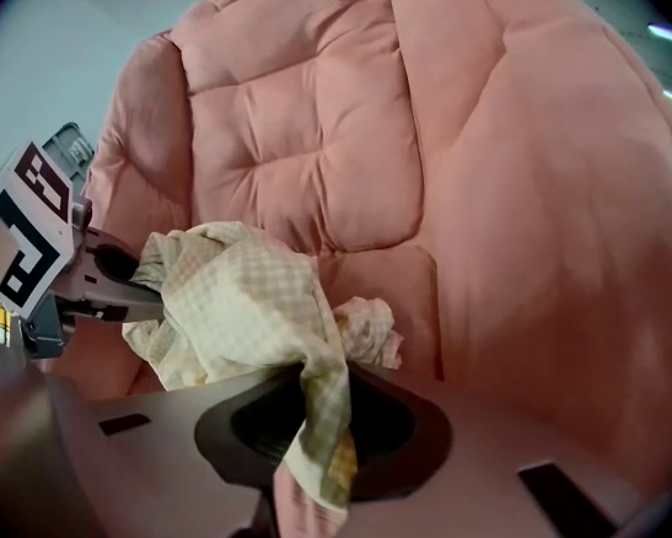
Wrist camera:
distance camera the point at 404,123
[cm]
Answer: 16.8cm
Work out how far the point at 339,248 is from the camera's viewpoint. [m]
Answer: 0.245m
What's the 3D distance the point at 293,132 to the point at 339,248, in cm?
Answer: 17.5cm
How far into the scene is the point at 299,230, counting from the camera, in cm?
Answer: 25.5cm
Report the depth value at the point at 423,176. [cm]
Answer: 17.9cm
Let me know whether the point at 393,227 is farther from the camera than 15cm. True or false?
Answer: true
